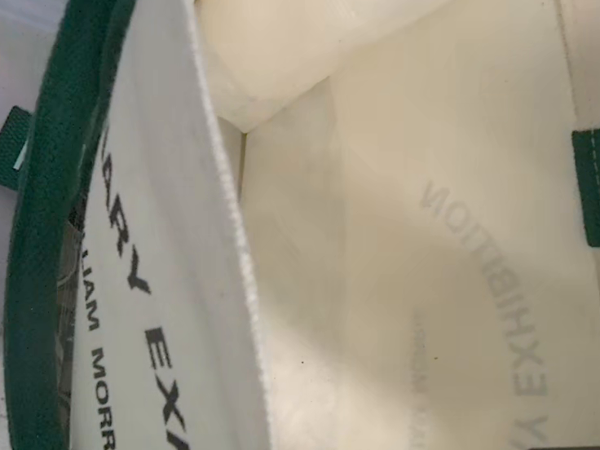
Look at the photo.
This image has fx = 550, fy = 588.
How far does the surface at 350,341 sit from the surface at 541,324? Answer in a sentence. I'd say 8.4 cm.
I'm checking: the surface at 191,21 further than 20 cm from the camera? no
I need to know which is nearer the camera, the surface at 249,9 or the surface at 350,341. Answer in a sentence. It's the surface at 249,9.
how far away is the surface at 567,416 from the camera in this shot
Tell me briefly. About 20.5 cm from the camera.
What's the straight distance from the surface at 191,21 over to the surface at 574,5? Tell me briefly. Just about 15.3 cm.
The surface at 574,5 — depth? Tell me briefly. Estimated at 18.6 cm.
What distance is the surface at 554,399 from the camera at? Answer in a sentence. The depth is 20.8 cm.
